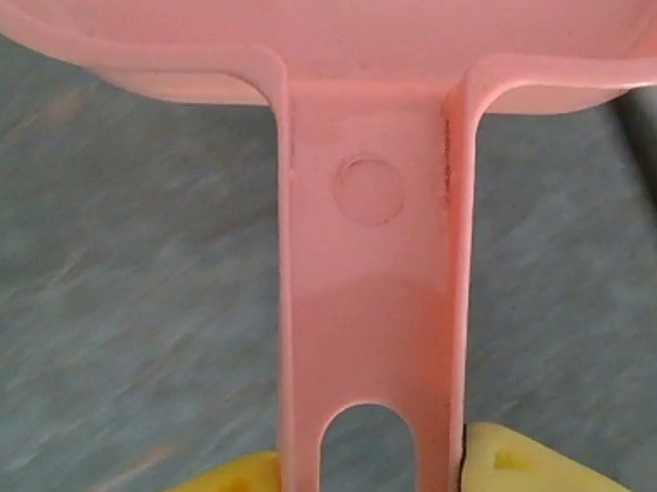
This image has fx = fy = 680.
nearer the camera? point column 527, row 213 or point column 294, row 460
It's point column 294, row 460.
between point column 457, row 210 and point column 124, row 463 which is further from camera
I'd go with point column 124, row 463.
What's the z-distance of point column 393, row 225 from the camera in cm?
8.9 cm or so.
